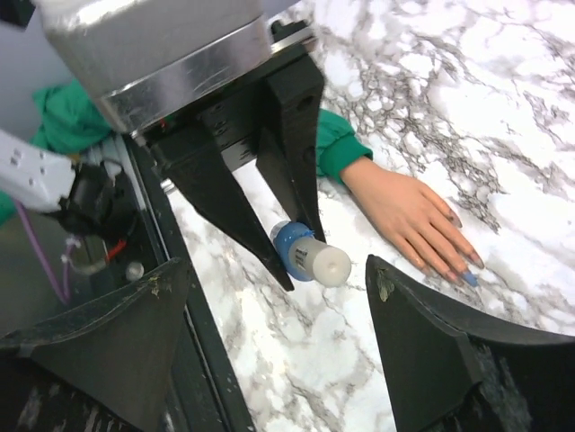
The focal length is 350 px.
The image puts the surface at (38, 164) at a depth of forty centimetres.
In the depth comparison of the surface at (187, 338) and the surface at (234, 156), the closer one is the surface at (234, 156).
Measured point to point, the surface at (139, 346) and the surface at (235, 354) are thirty-eight centimetres apart.
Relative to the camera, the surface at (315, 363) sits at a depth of forty-three centimetres.
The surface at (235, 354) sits forty-six centimetres from the camera.
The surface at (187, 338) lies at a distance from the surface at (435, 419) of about forty-five centimetres.
